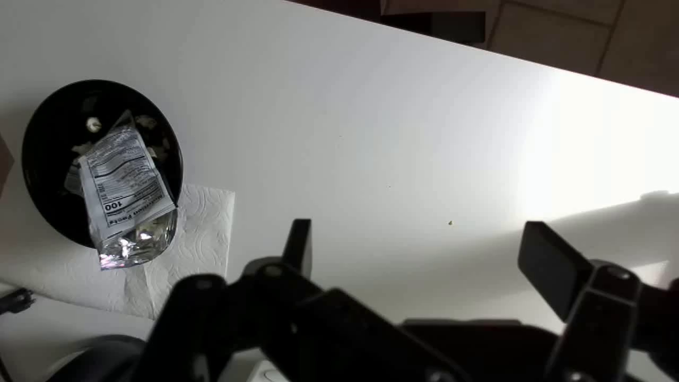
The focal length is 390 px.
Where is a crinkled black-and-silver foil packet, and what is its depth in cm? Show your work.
Pixel: (127, 183)
Edges: (85, 203), (162, 179)
Size in pixels = √((162 - 85)² + (203 - 179)²) = 81 px
True size ≈ 8.4 cm
Depth = focal length · true size / size in pixels = 390 · 8.4 / 81 = 40.4 cm
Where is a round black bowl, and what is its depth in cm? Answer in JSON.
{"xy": [48, 164], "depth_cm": 45.4}
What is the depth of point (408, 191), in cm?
44.3
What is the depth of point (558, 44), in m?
1.154
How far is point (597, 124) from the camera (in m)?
0.411
